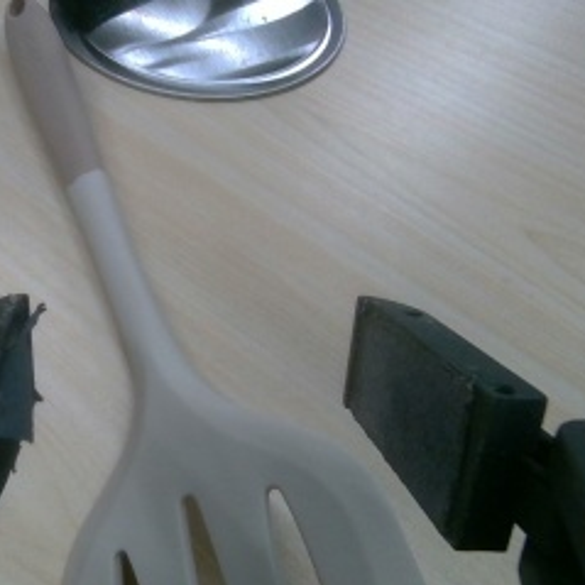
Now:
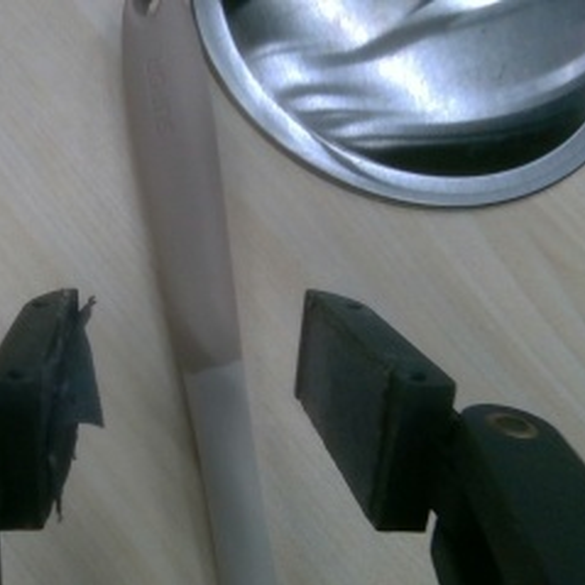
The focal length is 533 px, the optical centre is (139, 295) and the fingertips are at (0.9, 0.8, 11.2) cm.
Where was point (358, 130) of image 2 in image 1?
[178, 66]
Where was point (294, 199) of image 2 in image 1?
[136, 107]
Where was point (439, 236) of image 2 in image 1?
[242, 115]
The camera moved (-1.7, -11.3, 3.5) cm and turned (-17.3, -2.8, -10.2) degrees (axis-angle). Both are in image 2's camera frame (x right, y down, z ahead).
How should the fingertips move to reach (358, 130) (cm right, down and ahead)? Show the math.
Same point in image 1: (178, 66)
Lens distortion: small
Corrected for the turn = (178, 66) rotated by (17.3, 2.8, 10.2) degrees = (280, -146)
Disparity in y = -146 - 130 = -276 px
Pixels from centre = -146 - 295 = -441 px
Depth = (focal length * move down - pixels from centre * move ahead) / disparity = (533 * (-11.3) - (-441) * 3.5) / (-276) = (-6022.9 - (-1543.5)) / (-276) = -4479.4 / (-276) = 16.2 cm
Right of the camera = (x - centre x) * depth / focal length = (358 - 139) * 16.2 / 533 = 6.7 cm
Down from the camera = (y - centre y) * depth / focal length = (130 - 295) * 16.2 / 533 = -5.0 cm
From the fingertips = (right, down, depth) - fingertips = (6.7, -5.0, 16.2) - (0.9, 0.8, 11.2) = (5.8, -5.8, 5.0) cm
Is that point where the fingertips would close? no
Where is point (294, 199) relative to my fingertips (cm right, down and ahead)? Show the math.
Same point in image 1: (136, 107)
Lens distortion: small
Corrected for the turn = (136, 107) rotated by (17.3, 2.8, 10.2) degrees = (219, -97)
Disparity in y = -97 - 199 = -296 px
Pixels from centre = -97 - 295 = -392 px
Depth = (focal length * move down - pixels from centre * move ahead) / disparity = (533 * (-11.3) - (-392) * 3.5) / (-296) = (-6022.9 - (-1372)) / (-296) = -4650.9 / (-296) = 15.7 cm
Right of the camera = (x - centre x) * depth / focal length = (294 - 139) * 15.7 / 533 = 4.6 cm
Down from the camera = (y - centre y) * depth / focal length = (199 - 295) * 15.7 / 533 = -2.8 cm
From the fingertips = (right, down, depth) - fingertips = (4.6, -2.8, 15.7) - (0.9, 0.8, 11.2) = (3.7, -3.6, 4.5) cm
Is that point where the fingertips would close? no
